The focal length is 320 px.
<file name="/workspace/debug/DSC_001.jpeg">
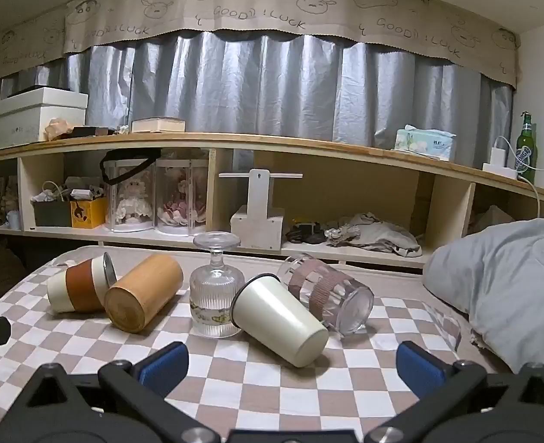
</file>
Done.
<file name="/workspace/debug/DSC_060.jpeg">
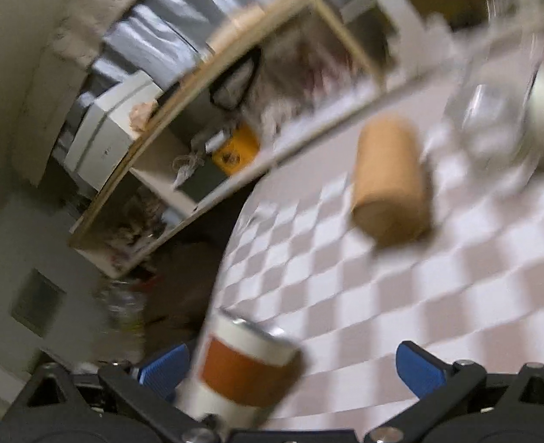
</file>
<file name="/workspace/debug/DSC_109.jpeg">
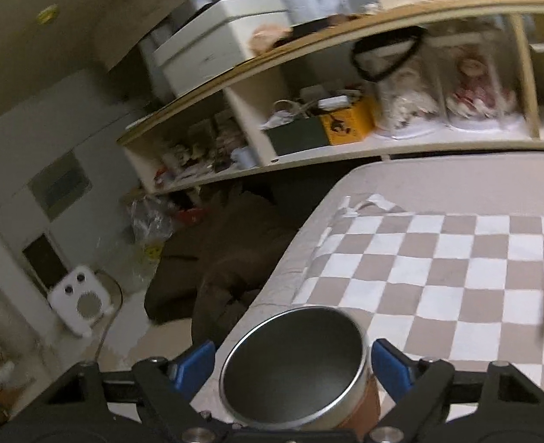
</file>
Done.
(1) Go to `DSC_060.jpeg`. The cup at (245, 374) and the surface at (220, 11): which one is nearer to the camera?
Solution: The cup at (245, 374)
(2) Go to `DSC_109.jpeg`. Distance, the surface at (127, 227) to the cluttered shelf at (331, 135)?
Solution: 67.7 inches
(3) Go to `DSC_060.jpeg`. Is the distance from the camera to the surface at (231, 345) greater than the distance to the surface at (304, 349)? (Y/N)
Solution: N
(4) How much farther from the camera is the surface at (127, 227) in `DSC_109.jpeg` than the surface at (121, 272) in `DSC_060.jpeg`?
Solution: 28.2 inches
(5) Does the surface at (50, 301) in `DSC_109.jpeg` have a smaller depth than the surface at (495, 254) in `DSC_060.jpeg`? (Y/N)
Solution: N
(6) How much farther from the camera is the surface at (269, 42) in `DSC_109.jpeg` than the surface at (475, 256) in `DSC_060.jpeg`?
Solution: 17.6 inches
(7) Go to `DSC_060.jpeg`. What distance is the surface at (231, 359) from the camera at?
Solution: 9.6 inches
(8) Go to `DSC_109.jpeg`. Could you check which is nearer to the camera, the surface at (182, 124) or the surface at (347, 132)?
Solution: The surface at (347, 132)
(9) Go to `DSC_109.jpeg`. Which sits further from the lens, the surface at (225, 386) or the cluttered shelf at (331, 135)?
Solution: The cluttered shelf at (331, 135)
